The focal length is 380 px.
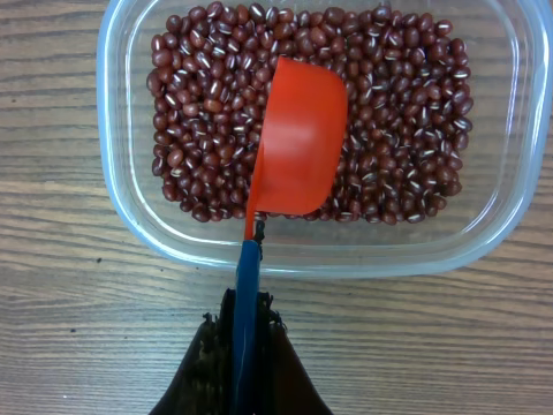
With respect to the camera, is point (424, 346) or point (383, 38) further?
point (424, 346)

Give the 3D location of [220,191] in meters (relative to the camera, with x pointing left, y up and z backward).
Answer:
(0.025, 0.007, -0.168)

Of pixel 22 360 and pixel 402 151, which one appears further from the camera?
pixel 22 360

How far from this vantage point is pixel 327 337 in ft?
0.756

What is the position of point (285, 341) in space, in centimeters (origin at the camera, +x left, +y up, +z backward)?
(-0.2, -2.9, -8.2)

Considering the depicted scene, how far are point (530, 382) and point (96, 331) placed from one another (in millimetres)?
271

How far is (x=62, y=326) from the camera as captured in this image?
0.739 ft

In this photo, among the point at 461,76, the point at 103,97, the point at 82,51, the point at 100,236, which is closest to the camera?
the point at 103,97

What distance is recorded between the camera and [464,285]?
0.740ft

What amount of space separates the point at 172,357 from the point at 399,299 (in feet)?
0.472

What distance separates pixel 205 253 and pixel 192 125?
0.182ft

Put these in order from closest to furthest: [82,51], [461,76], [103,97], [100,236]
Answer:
[103,97] < [461,76] < [82,51] < [100,236]

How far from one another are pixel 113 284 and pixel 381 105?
17.9cm

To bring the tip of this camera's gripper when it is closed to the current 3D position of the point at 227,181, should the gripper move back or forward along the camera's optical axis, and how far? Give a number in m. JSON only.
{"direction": "forward", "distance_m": 0.073}

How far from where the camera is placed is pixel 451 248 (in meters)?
0.147

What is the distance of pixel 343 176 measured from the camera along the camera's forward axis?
0.176m

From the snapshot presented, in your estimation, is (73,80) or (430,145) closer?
(430,145)

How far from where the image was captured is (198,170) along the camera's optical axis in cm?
16.4

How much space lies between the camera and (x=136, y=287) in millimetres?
221

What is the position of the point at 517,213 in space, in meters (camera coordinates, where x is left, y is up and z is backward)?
(-0.087, -0.002, -0.140)

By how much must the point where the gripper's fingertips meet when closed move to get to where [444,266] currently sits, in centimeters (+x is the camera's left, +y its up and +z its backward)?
(-6.9, 1.2, -4.9)

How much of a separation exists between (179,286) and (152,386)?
0.237 feet

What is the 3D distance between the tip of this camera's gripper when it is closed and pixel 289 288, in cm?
13.0

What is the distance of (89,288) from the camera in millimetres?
220

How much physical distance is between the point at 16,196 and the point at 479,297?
27.8cm

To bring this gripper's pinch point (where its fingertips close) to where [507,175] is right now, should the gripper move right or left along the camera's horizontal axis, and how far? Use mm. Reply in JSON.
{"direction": "right", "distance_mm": 92}

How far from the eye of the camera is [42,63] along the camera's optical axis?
194 millimetres
